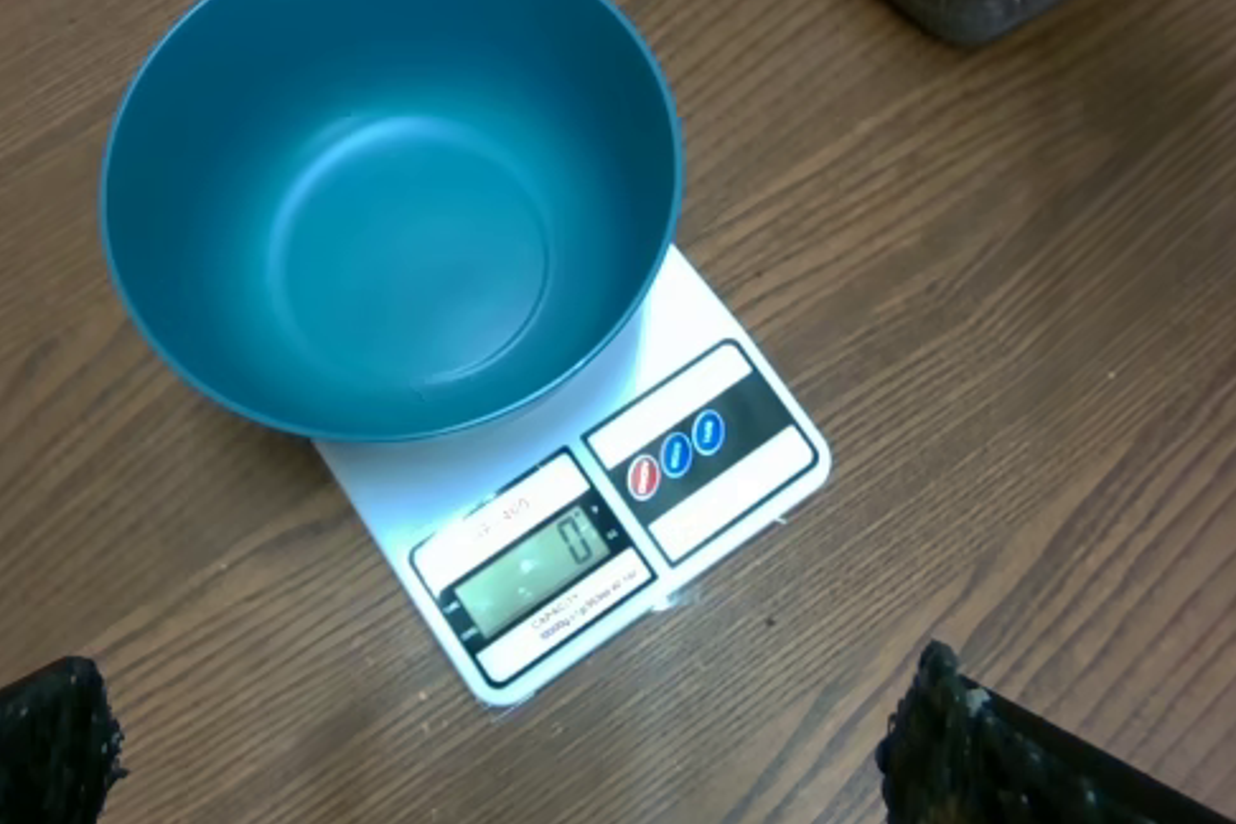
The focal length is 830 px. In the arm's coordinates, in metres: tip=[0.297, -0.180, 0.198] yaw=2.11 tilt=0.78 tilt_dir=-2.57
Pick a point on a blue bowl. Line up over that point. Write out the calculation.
Blue bowl: at (392, 197)
Spot straight below the gripper: (530, 694)
Gap right in the image ≈ -0.051 m
Gap up in the image ≈ 0.174 m
Image right, in the arm's axes = (cos(yaw), sin(yaw)) = (cos(2.11), sin(2.11)) = (-0.513, 0.858)
Image up, in the arm's axes = (-sin(yaw), cos(yaw)) = (-0.858, -0.513)
Move = gap right · image right + gap up · image up = -0.051 · (-0.513, 0.858) + 0.174 · (-0.858, -0.513) = (-0.123, -0.133) m
Goal = tip + move = (0.297, -0.180) + (-0.123, -0.133) = (0.174, -0.313) m
Distance to move = √((-0.123)² + (-0.133)²) = 0.181 m
Already lined up (within 0.02 m)? 0.181 ≥ 0.02, so no
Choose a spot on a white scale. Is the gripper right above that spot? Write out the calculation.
White scale: at (619, 527)
Spot straight below the gripper: (530, 694)
Gap right in the image ≈ 0.031 m
Gap up in the image ≈ 0.056 m
Image right, in the arm's axes = (cos(yaw), sin(yaw)) = (cos(2.11), sin(2.11)) = (-0.513, 0.858)
Image up, in the arm's axes = (-sin(yaw), cos(yaw)) = (-0.858, -0.513)
Move = gap right · image right + gap up · image up = 0.031 · (-0.513, 0.858) + 0.056 · (-0.858, -0.513) = (-0.064, -0.002) m
Goal = tip + move = (0.297, -0.180) + (-0.064, -0.002) = (0.233, -0.182) m
Distance to move = √((-0.064)² + (-0.002)²) = 0.064 m
Lined up (within 0.02 m)? 0.064 ≥ 0.02, so no
